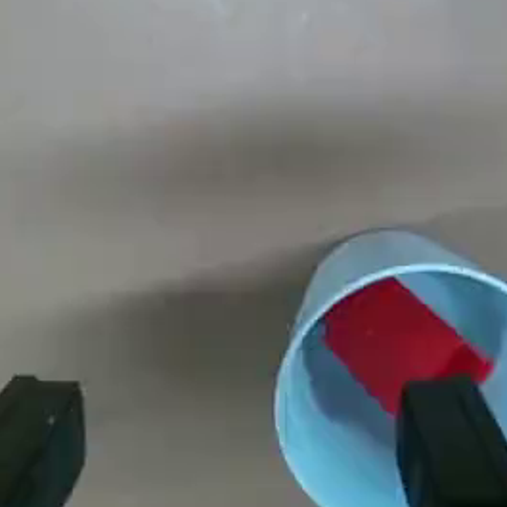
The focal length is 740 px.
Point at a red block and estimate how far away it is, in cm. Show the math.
Location: (383, 331)
Opposite edges: (364, 387), (436, 316)
Size in the image = √((436 - 364)² + (387 - 316)²) = 101 px
Physical size ≈ 3.0 cm
Distance from the camera = focal length · physical size / size in the image = 740 · 3.0 / 101 = 22.0 cm
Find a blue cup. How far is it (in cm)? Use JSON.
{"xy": [335, 433], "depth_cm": 22.5}
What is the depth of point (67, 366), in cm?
26.9
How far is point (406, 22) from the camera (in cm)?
25.6
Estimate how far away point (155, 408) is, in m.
0.272
